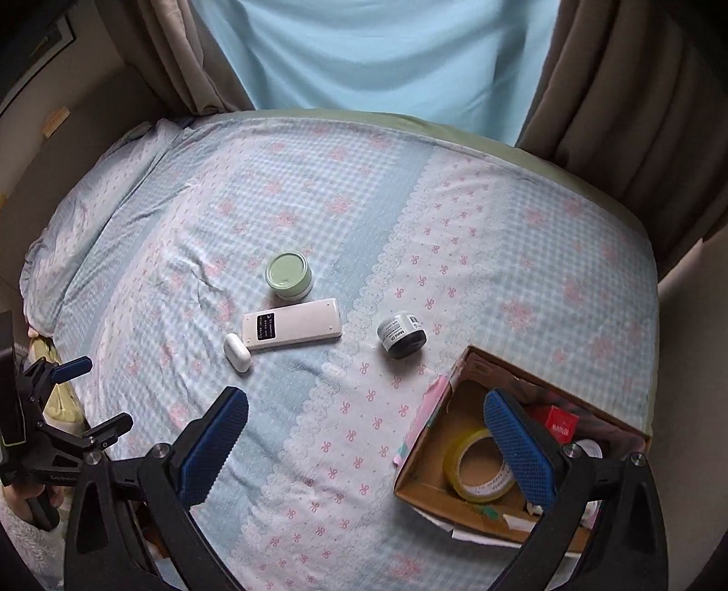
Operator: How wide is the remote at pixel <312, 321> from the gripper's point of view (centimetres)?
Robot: 5.7 cm.
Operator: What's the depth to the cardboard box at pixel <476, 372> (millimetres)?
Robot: 315 mm.
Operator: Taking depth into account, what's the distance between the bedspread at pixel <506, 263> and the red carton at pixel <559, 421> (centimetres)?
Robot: 26.7 cm.
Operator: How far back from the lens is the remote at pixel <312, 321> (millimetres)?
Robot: 401 mm.
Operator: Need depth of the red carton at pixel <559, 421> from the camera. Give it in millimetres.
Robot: 224 mm.
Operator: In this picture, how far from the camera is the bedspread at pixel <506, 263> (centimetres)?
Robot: 40.7 cm.
